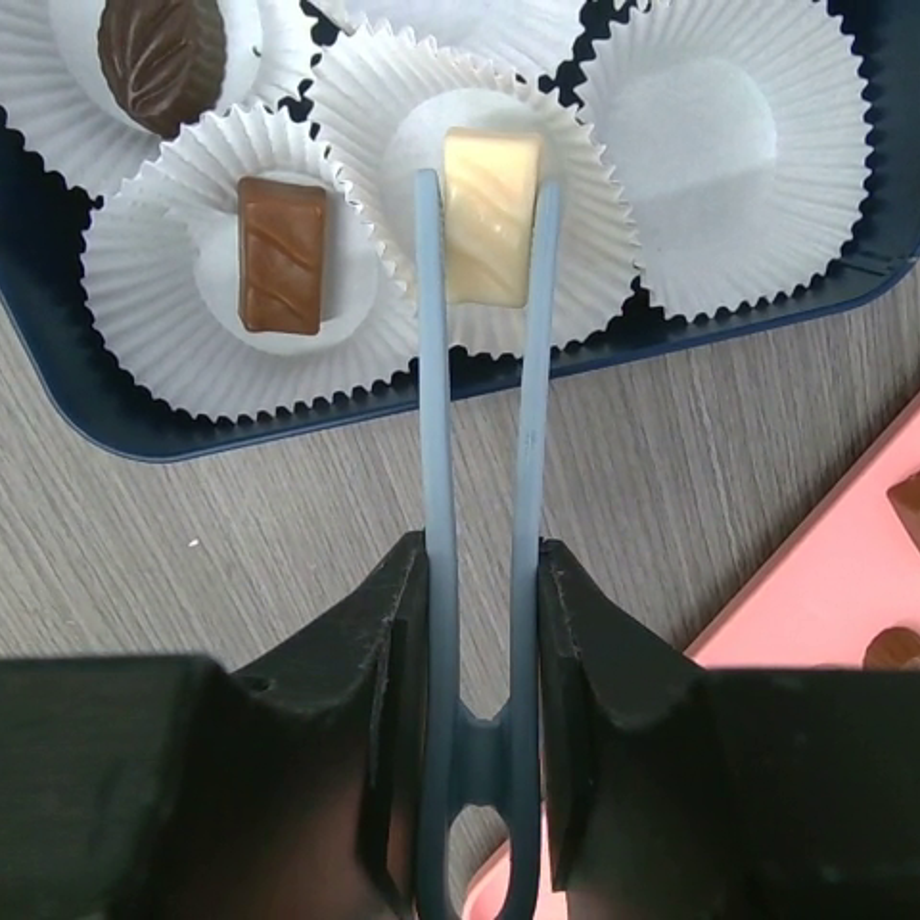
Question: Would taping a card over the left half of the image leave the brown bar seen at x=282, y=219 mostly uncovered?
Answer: No

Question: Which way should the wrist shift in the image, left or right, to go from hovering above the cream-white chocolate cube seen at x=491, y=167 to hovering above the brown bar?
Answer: Left

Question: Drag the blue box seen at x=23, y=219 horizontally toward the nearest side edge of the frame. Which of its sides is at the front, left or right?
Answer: Left

